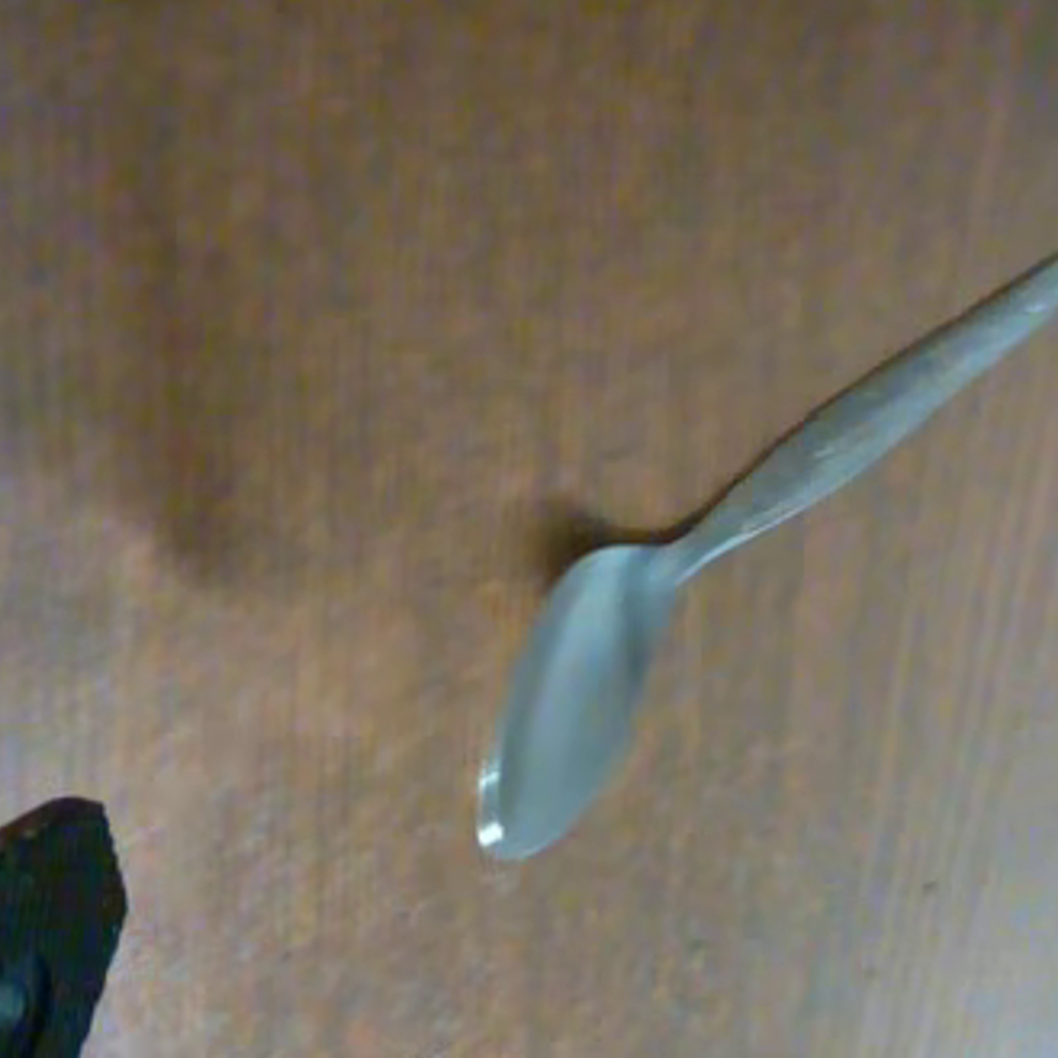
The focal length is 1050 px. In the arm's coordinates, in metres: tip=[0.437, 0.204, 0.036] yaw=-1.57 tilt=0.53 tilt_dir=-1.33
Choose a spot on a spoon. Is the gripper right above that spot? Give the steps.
Spoon: at (577, 676)
Where the gripper would land: (432, 640)
Error right in the picture ≈ 0.019 m
Error up in the picture ≈ -0.009 m
Picture right, in the arm's axes = (cos(yaw), sin(yaw)) = (cos(-1.57), sin(-1.57)) = (0.001, -1.000)
Picture up, in the arm's axes = (-sin(yaw), cos(yaw)) = (1.000, 0.001)
Move = error right * picture right + error up * picture up = 0.019 * (0.001, -1.000) + (-0.009) * (1.000, 0.001) = (-0.009, -0.019) m
New position = tip + move = (0.437, 0.204) + (-0.009, -0.019) = (0.428, 0.185) m
Length of the move = sqrt((-0.009)^2 + (-0.019)^2) = 0.021 m
Lined up (within 0.02 m)? 0.021 >= 0.02, so no
